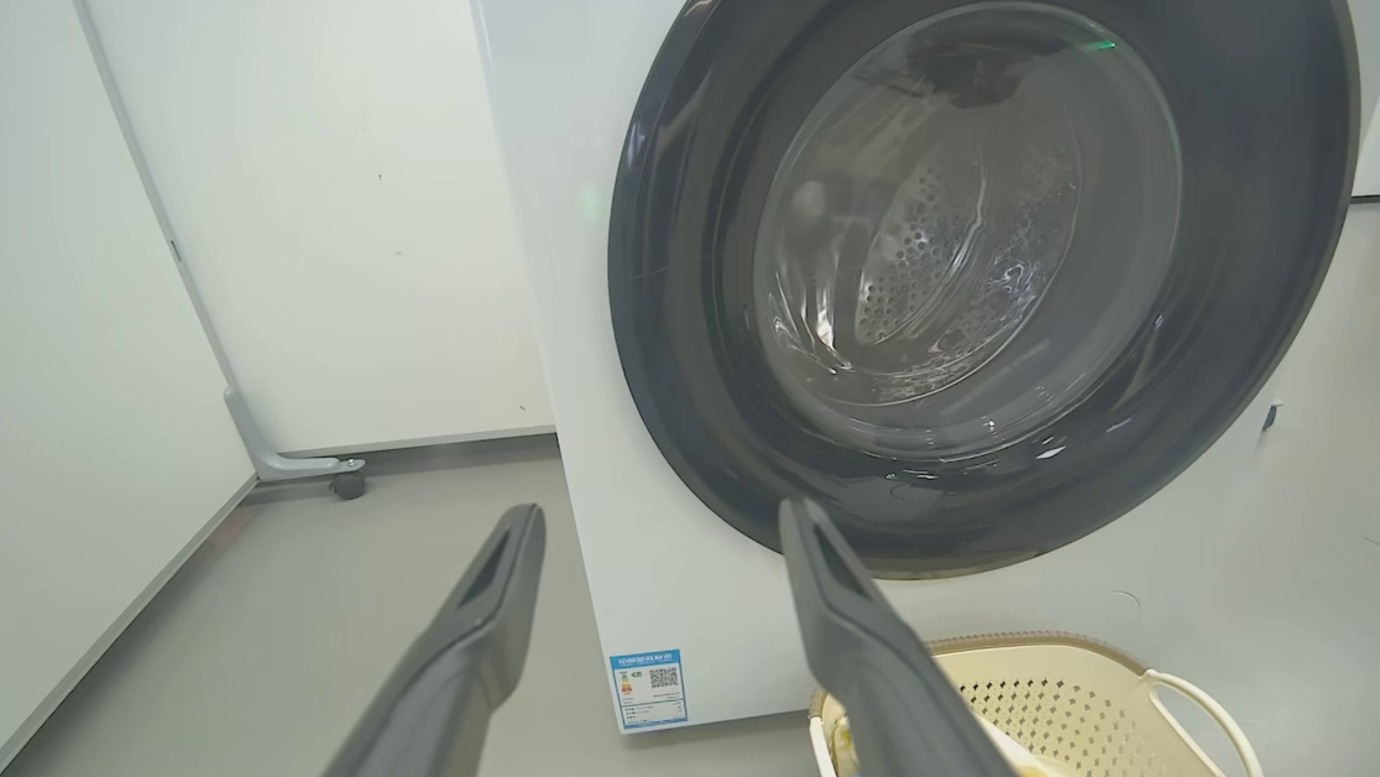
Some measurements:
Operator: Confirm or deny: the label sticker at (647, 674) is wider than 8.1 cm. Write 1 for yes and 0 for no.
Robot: 0
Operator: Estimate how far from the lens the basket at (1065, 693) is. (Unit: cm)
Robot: About 53.6 cm.
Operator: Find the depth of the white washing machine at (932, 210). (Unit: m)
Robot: About 0.447 m.
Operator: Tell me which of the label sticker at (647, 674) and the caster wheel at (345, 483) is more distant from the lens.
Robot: The caster wheel.
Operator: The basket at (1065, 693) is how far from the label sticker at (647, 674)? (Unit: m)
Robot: About 0.378 m.
